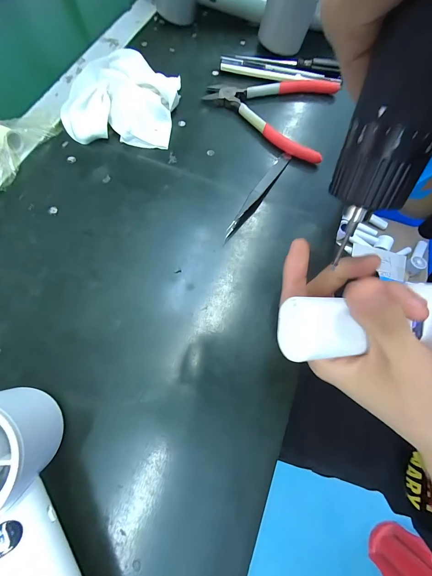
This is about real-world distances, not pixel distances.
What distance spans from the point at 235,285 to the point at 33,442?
6.45 inches

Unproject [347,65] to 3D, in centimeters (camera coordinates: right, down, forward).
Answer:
(5.5, -9.3, 10.6)

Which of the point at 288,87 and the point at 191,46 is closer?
the point at 288,87

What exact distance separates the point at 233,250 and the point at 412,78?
0.479 ft

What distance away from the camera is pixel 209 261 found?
21.8 cm

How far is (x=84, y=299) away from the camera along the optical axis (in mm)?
201

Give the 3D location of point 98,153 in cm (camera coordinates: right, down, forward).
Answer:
(-11.8, -13.5, 25.7)

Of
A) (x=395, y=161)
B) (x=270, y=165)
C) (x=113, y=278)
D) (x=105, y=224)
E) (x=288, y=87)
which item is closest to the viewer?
(x=395, y=161)

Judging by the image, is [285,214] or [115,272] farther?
[285,214]

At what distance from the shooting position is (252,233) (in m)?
0.229

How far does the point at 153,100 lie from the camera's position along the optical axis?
253mm

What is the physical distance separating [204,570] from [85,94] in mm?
399

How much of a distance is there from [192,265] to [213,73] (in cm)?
25.8

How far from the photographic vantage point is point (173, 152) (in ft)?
0.850

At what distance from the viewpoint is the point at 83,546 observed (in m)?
0.143

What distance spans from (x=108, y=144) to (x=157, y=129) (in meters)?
0.053

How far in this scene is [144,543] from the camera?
0.495 ft

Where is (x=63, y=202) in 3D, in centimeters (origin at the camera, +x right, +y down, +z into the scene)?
(-14.0, -7.8, 23.4)

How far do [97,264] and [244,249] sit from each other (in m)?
0.125

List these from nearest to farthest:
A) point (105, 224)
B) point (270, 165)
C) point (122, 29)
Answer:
point (105, 224)
point (270, 165)
point (122, 29)

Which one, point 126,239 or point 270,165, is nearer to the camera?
point 126,239

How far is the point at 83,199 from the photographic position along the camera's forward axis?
0.236 metres

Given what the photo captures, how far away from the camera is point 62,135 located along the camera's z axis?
263mm
